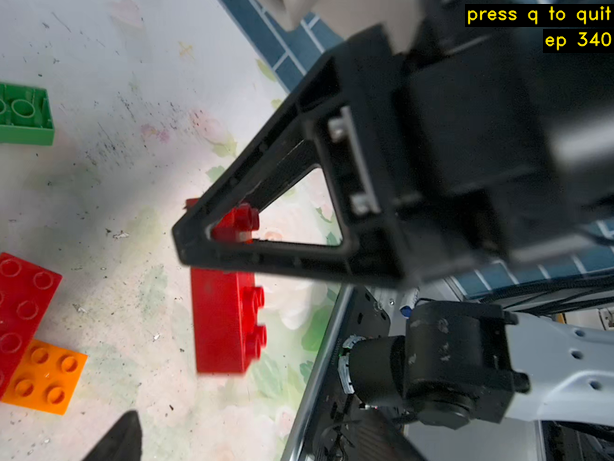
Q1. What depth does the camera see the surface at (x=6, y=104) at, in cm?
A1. 17.1 centimetres

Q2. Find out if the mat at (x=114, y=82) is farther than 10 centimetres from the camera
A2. yes

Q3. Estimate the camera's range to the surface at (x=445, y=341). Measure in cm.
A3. 26.2 centimetres

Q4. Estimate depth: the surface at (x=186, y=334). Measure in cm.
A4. 23.6 centimetres

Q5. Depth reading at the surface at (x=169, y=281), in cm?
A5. 23.7 centimetres

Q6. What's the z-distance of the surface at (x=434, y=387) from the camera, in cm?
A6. 25.9 centimetres

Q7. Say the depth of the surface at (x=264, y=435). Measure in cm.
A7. 26.3 centimetres

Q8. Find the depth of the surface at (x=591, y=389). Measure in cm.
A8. 24.9 centimetres

